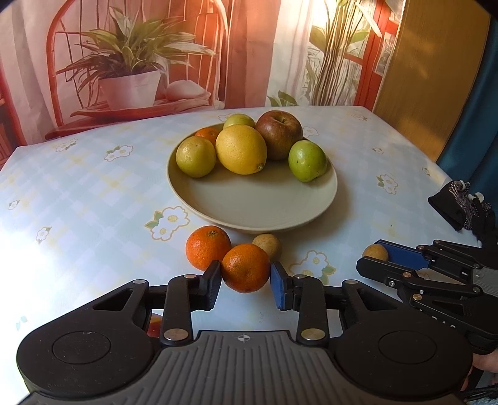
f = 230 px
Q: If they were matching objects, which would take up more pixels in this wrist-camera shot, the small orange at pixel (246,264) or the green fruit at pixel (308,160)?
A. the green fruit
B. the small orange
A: B
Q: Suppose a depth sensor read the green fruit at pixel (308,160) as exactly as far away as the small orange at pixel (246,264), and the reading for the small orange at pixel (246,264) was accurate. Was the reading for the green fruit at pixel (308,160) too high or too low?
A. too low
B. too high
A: A
